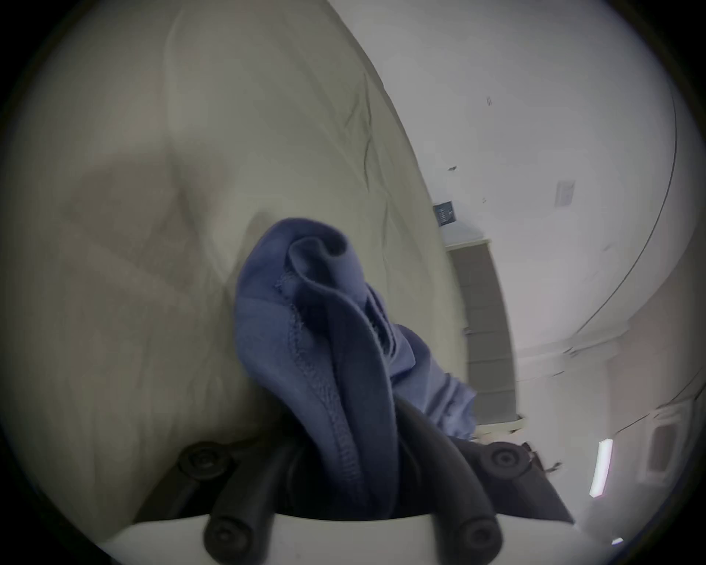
The 3D distance between the point at x=508, y=258 and the point at x=470, y=242 comes to 47 centimetres.
A straight line from the point at x=490, y=209 to the point at x=484, y=319 would be 70 centimetres long.
Seen from the camera, the point at x=484, y=319 lies at a depth of 100 centimetres.
Out of the point at x=510, y=143 and the point at x=470, y=242, closest to the camera is the point at x=510, y=143.
From where the picture was taken, the point at x=471, y=302 is about 108 centimetres away.
